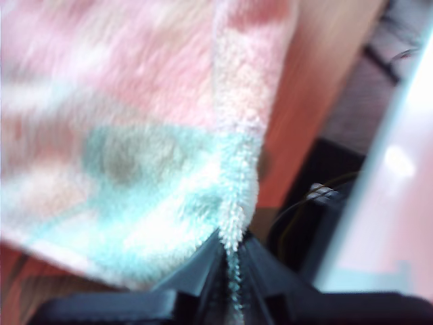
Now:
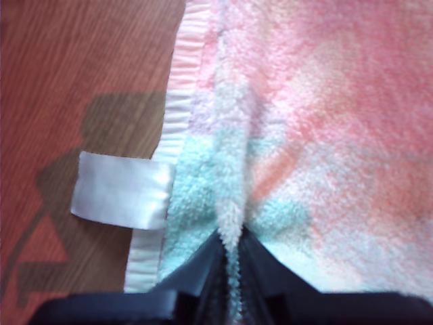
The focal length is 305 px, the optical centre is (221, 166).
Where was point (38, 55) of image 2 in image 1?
out of view
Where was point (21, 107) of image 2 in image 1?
out of view
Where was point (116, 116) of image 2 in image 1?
out of view
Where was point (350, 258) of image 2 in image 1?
[115, 208]
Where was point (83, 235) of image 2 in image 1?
out of view
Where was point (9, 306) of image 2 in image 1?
out of view
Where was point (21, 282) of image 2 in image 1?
out of view
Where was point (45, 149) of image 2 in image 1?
out of view
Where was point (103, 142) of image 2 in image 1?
out of view
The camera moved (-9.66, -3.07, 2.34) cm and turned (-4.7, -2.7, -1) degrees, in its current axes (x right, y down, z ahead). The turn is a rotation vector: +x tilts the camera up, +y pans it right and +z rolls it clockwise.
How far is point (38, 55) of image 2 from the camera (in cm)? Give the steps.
Match in image 1: out of view, so can't triangulate
Depth by eye ≈ 15.2 cm
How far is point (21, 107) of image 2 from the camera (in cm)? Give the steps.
Match in image 1: out of view, so can't triangulate
Depth by eye ≈ 14.9 cm
